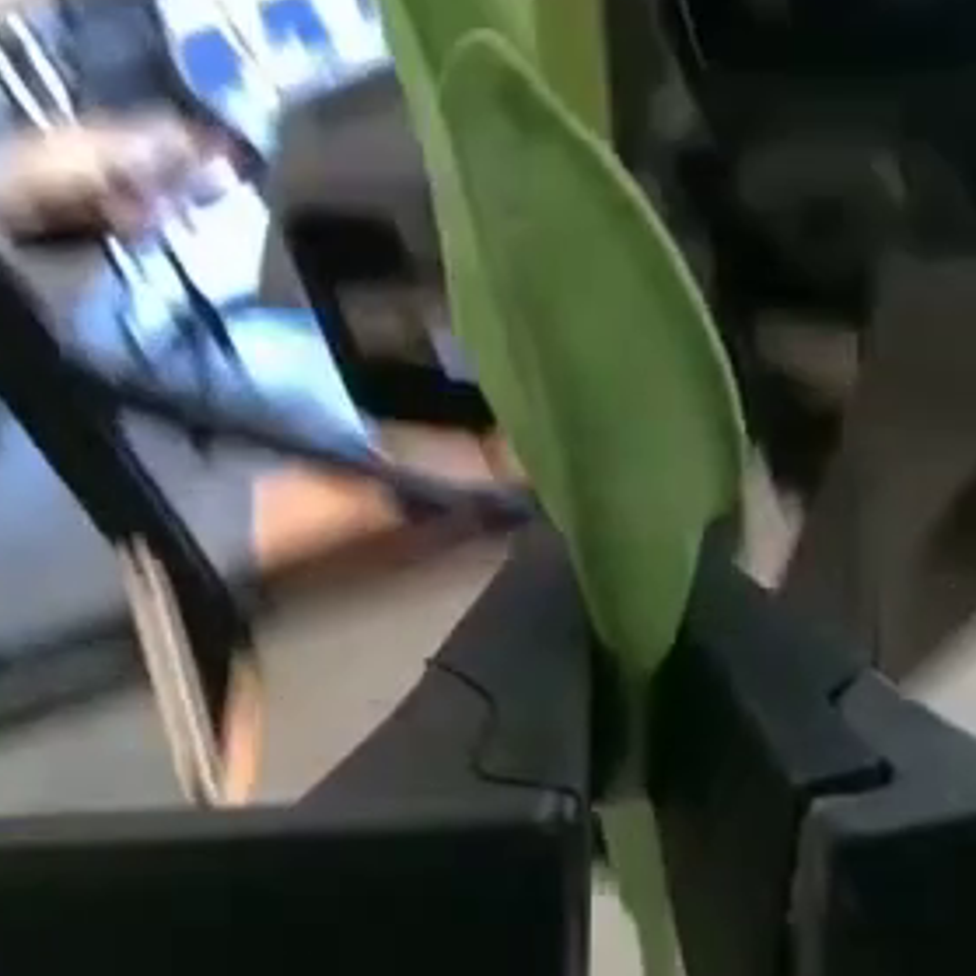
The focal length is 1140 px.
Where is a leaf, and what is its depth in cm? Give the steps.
Location: (589, 330)
Edges: (458, 51), (695, 566)
Size in pixels = sqrt((695 - 458)**2 + (566 - 51)**2) = 567 px
Real size ~ 4.1 cm
Depth = focal length * real size / size in pixels = 1140 * 4.1 / 567 = 8.2 cm
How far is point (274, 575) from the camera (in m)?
0.786
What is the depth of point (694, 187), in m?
0.165
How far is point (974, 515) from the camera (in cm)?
13.2
